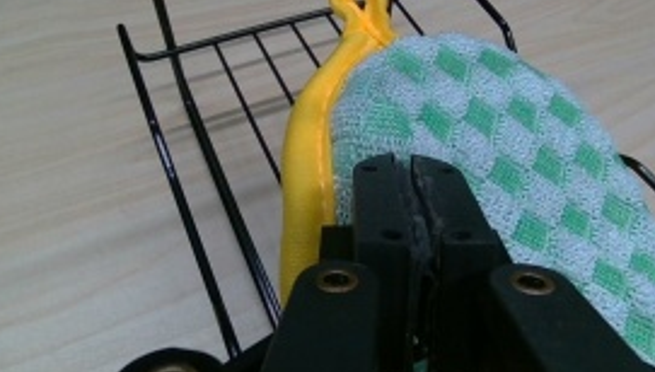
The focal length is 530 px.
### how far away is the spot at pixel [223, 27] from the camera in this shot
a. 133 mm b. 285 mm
b

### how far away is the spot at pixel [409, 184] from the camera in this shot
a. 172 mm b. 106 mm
b

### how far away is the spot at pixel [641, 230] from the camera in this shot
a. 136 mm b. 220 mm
a

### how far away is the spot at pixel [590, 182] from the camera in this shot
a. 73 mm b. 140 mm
b

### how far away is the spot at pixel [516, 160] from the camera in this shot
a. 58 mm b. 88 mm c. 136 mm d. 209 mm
c

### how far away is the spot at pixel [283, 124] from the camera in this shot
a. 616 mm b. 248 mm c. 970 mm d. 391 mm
b

